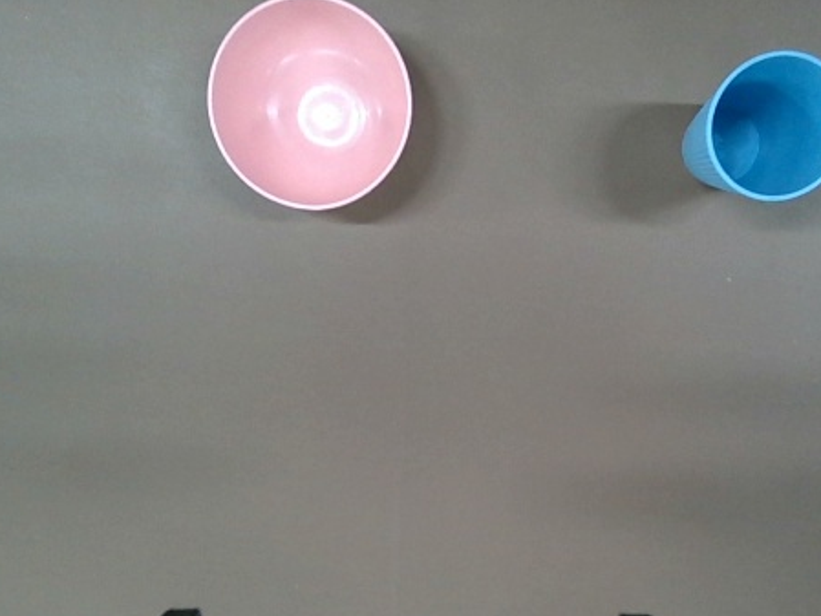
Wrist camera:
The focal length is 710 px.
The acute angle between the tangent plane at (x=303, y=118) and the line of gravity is 80°.
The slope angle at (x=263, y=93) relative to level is 41°.
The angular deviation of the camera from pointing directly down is 9°.
